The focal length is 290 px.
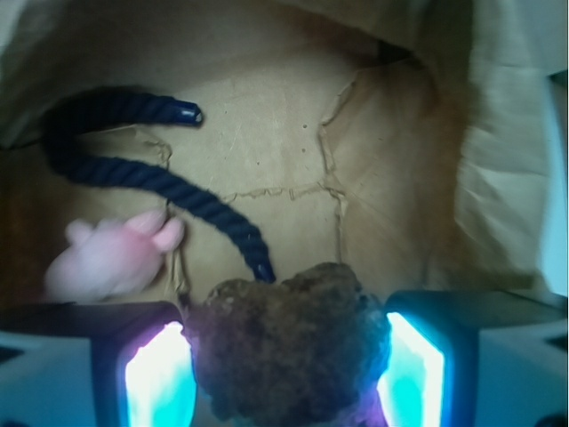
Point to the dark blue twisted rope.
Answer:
(152,173)

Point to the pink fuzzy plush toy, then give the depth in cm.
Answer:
(111, 253), 14.9 cm

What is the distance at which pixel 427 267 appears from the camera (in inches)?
7.22

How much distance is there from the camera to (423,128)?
17.1 cm

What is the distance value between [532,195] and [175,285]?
0.18 m

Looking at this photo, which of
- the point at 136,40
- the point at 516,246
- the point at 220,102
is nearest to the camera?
the point at 516,246

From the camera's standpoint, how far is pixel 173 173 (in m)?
0.18

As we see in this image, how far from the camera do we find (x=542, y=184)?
0.285ft

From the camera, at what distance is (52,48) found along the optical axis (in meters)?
0.12

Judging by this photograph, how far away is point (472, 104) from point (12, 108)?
0.20m

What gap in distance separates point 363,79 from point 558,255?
0.658ft

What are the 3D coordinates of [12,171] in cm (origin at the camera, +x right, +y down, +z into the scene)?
(-16.5, -3.0, 17.4)

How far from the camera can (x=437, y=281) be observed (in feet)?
0.57

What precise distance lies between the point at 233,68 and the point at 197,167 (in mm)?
62

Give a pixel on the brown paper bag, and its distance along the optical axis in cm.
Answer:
(391,178), 18.4 cm

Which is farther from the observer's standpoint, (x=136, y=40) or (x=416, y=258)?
(x=416, y=258)

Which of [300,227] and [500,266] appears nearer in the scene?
[500,266]

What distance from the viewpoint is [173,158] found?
18.0 centimetres

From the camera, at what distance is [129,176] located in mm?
168

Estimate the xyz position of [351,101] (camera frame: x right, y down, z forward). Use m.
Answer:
(0.048, -0.069, 0.172)
